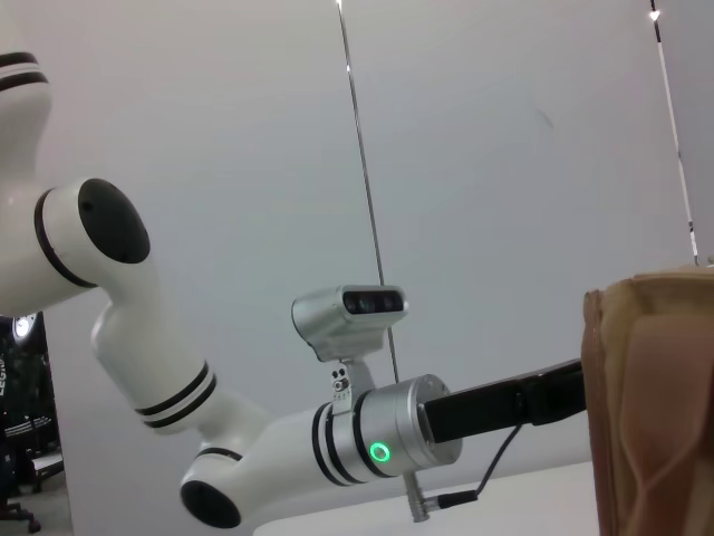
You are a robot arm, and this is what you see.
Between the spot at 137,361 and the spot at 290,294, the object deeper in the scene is the spot at 290,294.
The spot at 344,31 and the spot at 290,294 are 33 cm apart.
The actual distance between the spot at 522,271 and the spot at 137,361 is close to 52 cm.
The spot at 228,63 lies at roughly 81 cm from the camera.
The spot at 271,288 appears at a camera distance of 80 cm.
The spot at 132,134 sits 80 cm from the camera.
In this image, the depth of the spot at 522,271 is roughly 84 cm.
